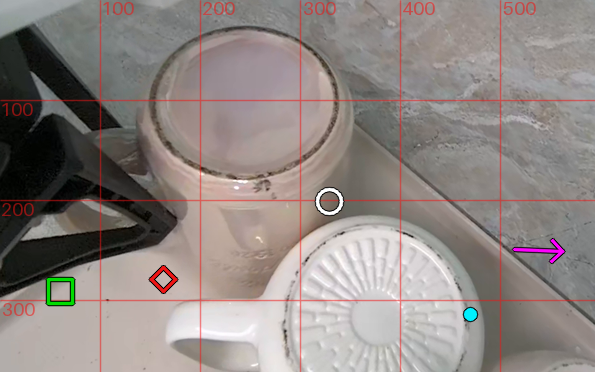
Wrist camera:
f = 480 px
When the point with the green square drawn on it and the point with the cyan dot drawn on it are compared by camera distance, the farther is the point with the green square drawn on it.
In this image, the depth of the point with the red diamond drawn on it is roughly 29.1 centimetres.
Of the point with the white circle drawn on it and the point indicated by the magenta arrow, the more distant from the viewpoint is the point indicated by the magenta arrow.
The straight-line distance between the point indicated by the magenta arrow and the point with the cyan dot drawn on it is 15.1 centimetres.
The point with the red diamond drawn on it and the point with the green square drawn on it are 5.0 centimetres apart.
